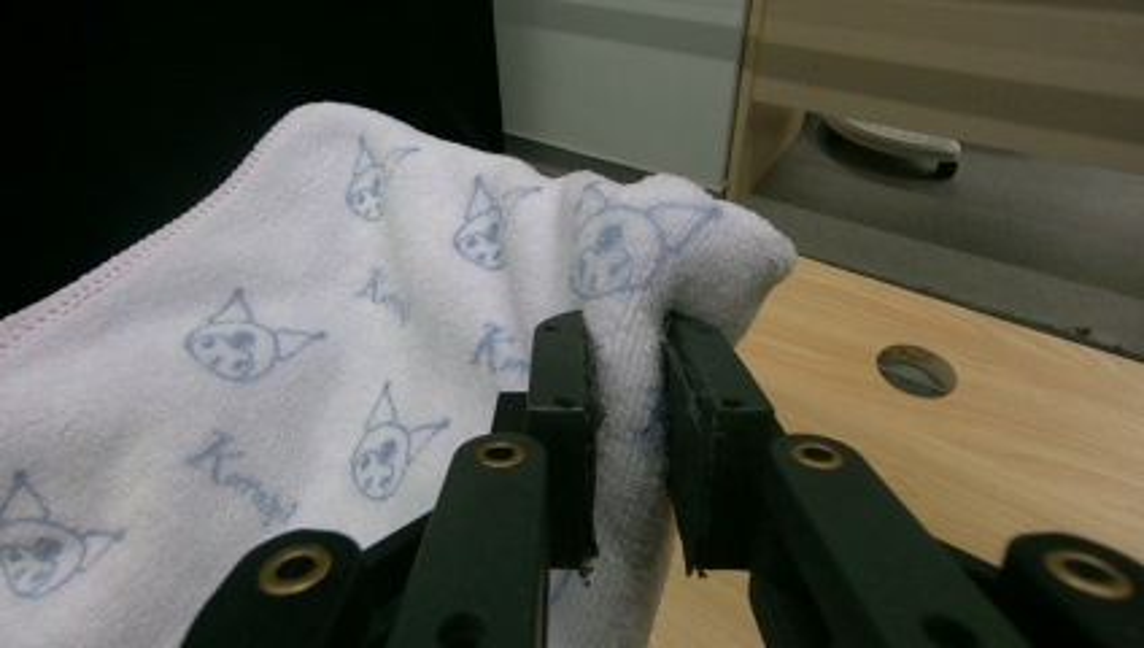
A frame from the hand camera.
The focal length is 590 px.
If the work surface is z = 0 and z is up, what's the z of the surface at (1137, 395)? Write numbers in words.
Zero centimetres.

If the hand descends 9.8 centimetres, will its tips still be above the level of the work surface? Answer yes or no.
Yes.

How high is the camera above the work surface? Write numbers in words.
Thirty centimetres.

